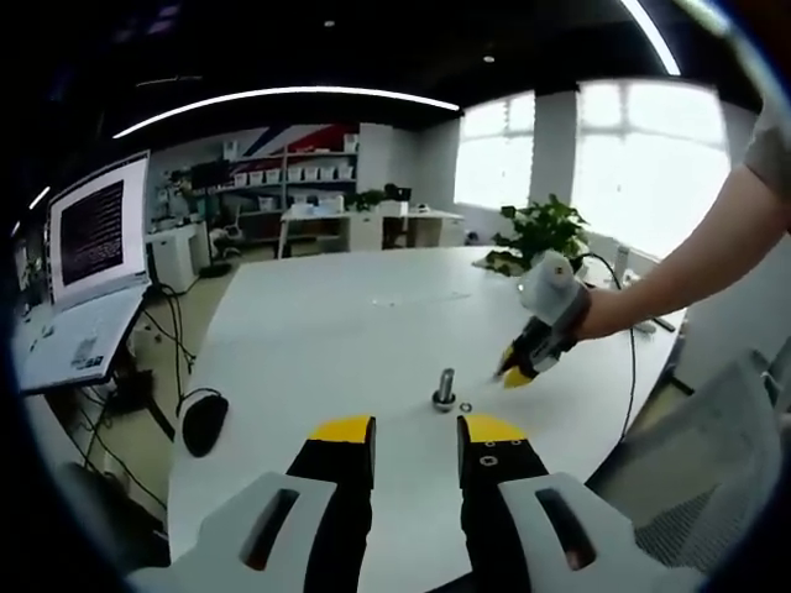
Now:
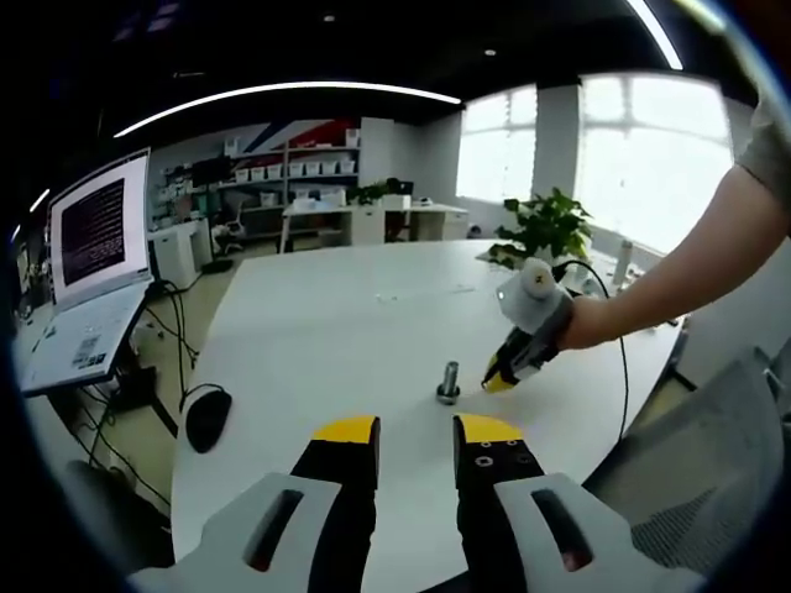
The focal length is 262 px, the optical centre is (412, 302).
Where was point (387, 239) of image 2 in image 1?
[385, 245]
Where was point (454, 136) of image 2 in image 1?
[452, 142]
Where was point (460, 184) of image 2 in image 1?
[457, 191]
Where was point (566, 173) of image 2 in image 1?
[564, 179]
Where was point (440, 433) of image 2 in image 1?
[438, 436]
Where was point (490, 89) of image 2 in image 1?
[488, 95]
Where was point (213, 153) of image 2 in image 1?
[212, 157]
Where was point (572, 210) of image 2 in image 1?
[569, 217]
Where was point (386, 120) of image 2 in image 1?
[384, 126]
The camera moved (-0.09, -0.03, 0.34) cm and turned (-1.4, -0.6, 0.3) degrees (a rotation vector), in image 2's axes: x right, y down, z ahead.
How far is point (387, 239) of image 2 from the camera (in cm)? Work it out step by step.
Same point in image 1: (385, 245)
Lens distortion: small
With the camera's turn undone = (385, 245) rotated by (1.4, 0.6, -0.3) degrees = (387, 238)
Parallax in y = 238 − 239 = -1 px, too small to triangulate
Estimated depth ≈ 377.4 cm
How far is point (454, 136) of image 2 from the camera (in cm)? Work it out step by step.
Same point in image 1: (452, 142)
Lens distortion: too large to triangulate
Estimated depth ≈ 405.9 cm
